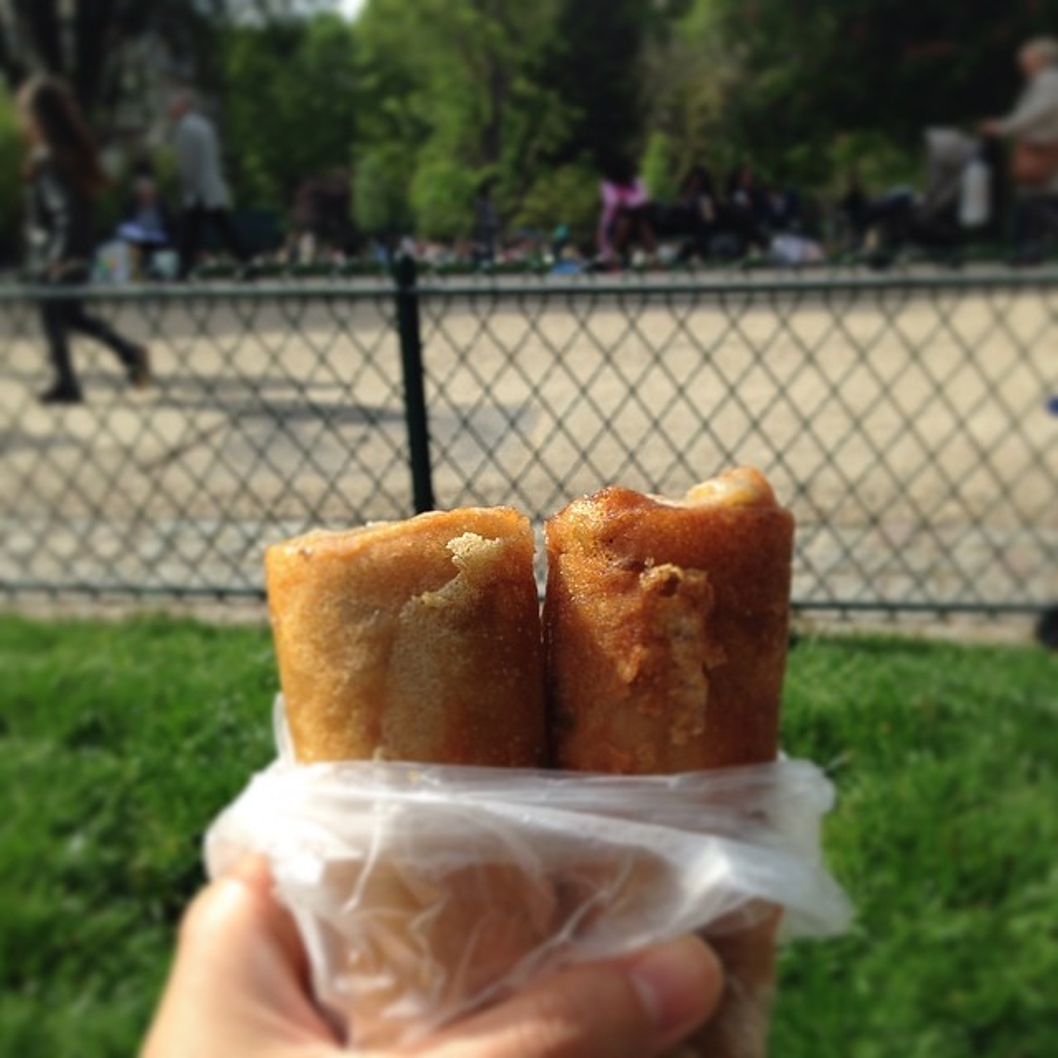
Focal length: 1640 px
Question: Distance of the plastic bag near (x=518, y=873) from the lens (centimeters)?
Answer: About 23.6 cm.

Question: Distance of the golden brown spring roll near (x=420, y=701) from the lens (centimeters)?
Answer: About 22.7 cm.

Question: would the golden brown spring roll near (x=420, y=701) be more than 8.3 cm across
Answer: No

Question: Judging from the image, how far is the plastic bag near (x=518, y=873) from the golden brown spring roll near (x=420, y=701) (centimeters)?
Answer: Roughly 3.0 cm in a straight line.

